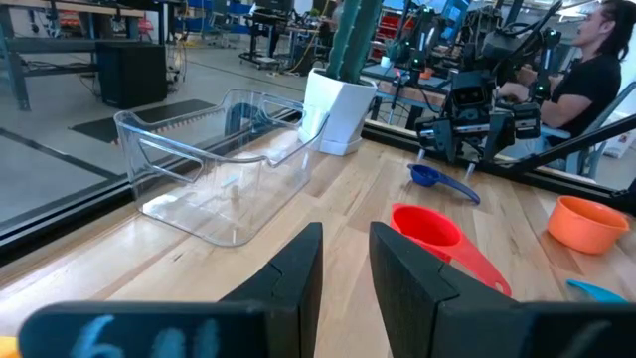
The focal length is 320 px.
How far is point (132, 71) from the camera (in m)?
3.15
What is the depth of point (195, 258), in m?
0.32
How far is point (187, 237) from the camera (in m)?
0.34
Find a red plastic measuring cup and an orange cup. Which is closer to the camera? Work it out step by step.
Red plastic measuring cup: pixel (418, 222), depth ≈ 39.0 cm
Orange cup: pixel (588, 225), depth ≈ 44.2 cm
Comparison: 39.0 < 44.2
Closer: red plastic measuring cup
